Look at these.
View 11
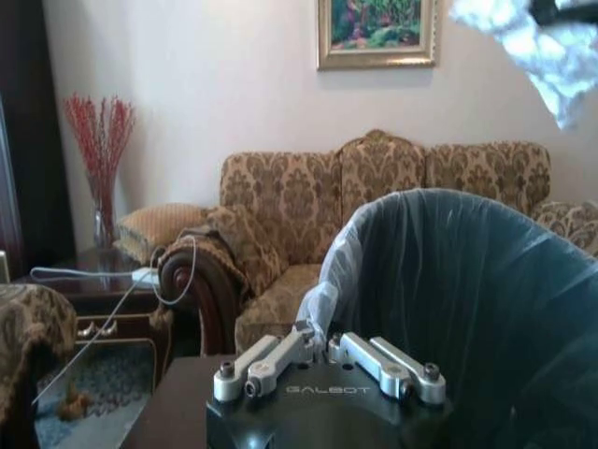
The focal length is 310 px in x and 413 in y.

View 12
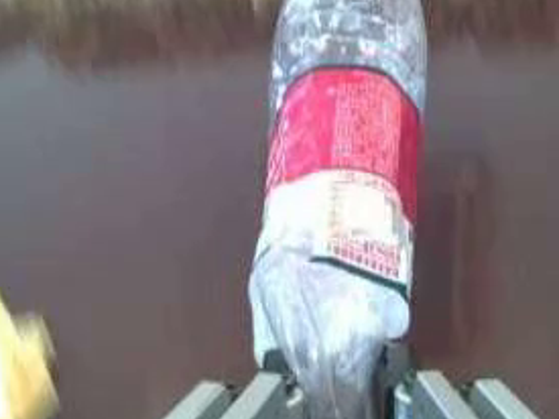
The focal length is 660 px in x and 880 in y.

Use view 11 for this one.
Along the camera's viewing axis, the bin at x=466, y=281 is 0.27 meters out.
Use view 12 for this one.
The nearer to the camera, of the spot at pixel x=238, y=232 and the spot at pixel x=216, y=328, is the spot at pixel x=216, y=328.
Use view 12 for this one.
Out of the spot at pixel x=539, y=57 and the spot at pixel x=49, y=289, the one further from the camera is the spot at pixel x=539, y=57.
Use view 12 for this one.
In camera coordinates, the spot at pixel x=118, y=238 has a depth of 0.49 meters.
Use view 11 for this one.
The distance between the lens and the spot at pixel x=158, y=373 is 1.47 meters.
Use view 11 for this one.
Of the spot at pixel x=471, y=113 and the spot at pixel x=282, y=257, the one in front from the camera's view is the spot at pixel x=282, y=257.
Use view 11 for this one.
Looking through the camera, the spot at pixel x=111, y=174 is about 2.01 meters away.
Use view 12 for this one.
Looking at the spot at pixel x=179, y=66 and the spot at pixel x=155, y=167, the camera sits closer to the spot at pixel x=155, y=167.
